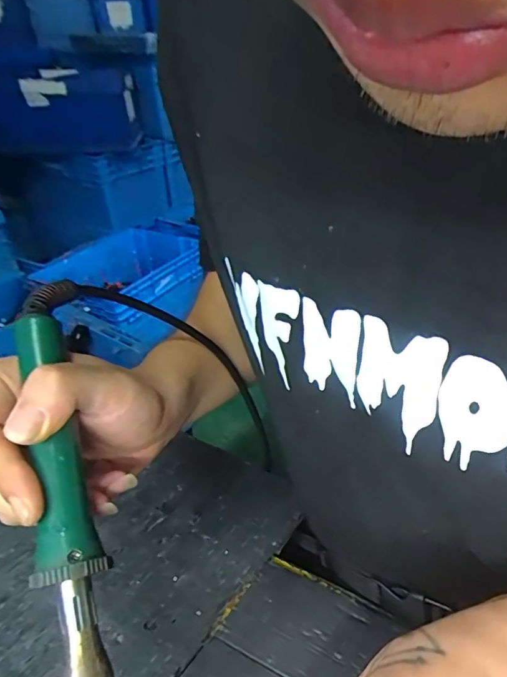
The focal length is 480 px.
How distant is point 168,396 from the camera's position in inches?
11.42

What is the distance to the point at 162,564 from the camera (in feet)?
1.12

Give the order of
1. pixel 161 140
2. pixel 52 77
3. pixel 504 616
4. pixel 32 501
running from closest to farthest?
pixel 504 616 < pixel 32 501 < pixel 52 77 < pixel 161 140

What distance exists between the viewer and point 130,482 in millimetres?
261

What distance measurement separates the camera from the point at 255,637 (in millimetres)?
280

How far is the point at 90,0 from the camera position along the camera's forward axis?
215.6 cm

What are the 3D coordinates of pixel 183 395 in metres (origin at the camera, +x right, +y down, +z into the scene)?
(-0.042, 0.037, 0.306)

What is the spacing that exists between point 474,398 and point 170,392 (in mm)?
177

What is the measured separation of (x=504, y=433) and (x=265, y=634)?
0.675 feet

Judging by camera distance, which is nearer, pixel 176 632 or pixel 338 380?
pixel 338 380

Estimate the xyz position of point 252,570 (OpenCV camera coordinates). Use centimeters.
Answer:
(-0.1, 16.7, 32.7)

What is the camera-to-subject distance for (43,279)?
2.01 meters

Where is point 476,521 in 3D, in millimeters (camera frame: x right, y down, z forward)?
(106, 87, 206)

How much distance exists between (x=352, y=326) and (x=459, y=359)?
5.3 centimetres

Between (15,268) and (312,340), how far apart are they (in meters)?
1.92

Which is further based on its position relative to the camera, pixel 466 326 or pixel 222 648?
pixel 222 648

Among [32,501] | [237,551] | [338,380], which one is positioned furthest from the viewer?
[237,551]

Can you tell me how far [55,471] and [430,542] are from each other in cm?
18.9

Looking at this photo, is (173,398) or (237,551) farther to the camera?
(237,551)

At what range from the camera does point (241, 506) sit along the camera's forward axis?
1.258ft

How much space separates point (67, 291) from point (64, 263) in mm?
1739

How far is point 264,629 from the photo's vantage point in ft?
0.93

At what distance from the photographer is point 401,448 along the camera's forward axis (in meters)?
0.22
